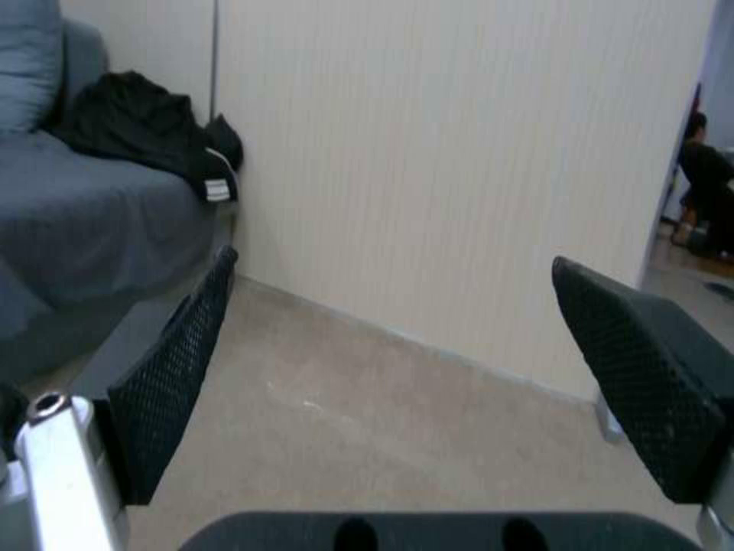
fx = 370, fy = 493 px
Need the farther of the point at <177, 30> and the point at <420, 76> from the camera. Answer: point at <177, 30>
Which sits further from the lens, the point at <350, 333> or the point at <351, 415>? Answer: point at <350, 333>
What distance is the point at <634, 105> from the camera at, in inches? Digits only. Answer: 35.2
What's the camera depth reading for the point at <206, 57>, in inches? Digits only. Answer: 46.0
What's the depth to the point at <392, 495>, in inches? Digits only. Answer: 25.9
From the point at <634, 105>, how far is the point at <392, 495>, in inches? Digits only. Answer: 34.7
